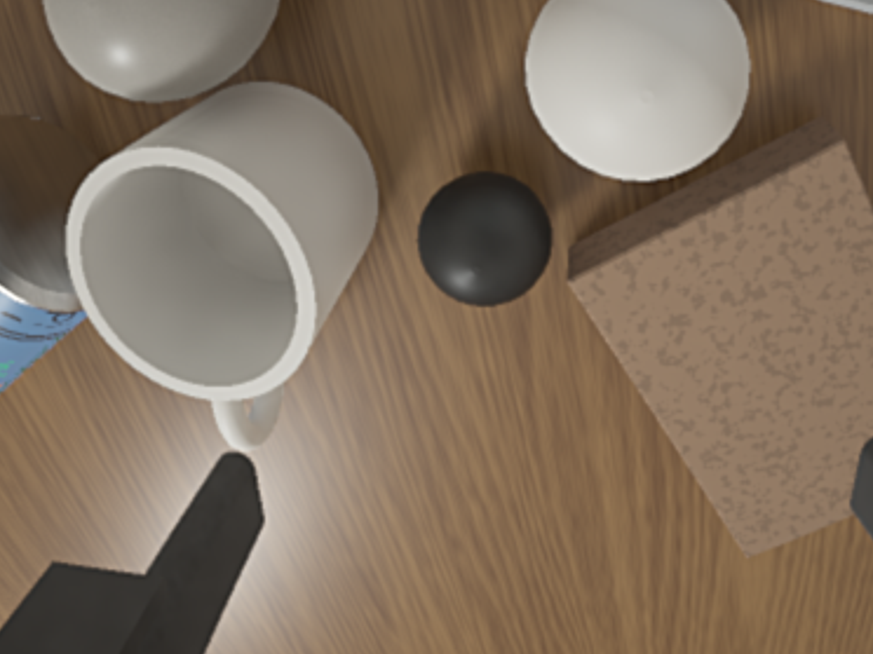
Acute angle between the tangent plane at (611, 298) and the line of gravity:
90°
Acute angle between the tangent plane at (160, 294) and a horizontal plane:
90°
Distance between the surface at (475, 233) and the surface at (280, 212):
5.3 cm
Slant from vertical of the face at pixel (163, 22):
56°
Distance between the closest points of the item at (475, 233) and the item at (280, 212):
1.8 cm
